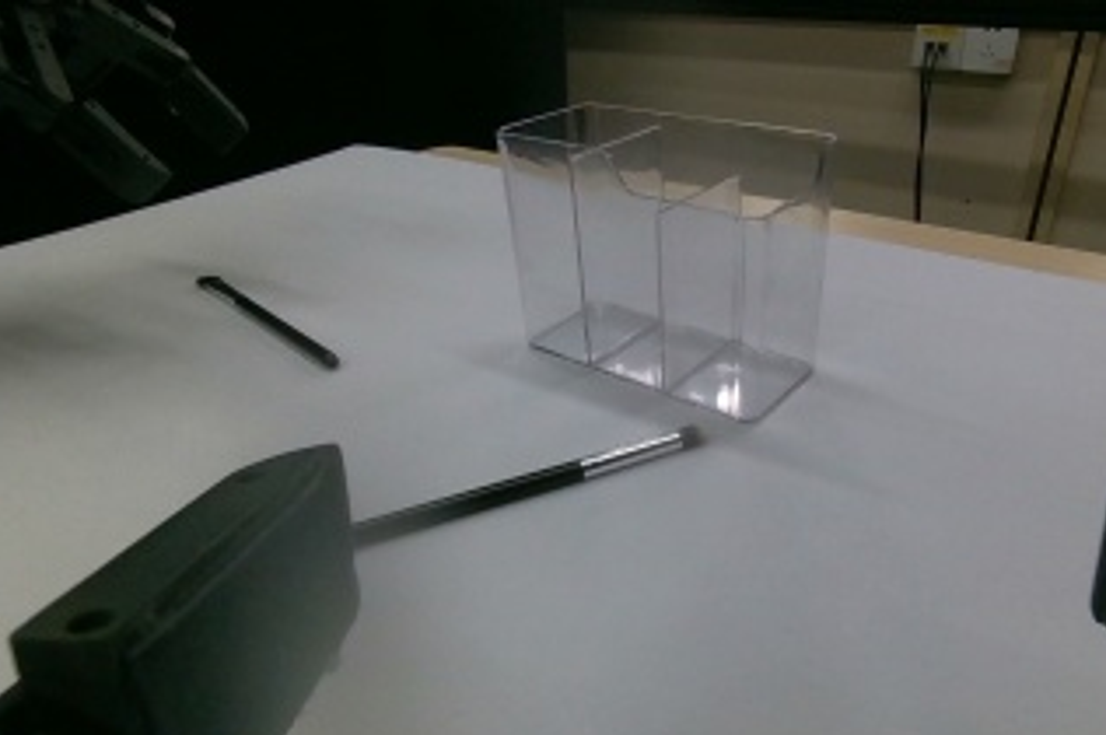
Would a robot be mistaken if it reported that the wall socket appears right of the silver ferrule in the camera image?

no

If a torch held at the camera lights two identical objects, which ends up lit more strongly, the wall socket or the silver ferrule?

the silver ferrule

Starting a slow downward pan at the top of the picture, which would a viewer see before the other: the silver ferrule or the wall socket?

the wall socket

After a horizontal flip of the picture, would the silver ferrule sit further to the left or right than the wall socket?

right

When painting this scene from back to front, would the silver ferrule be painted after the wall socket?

yes

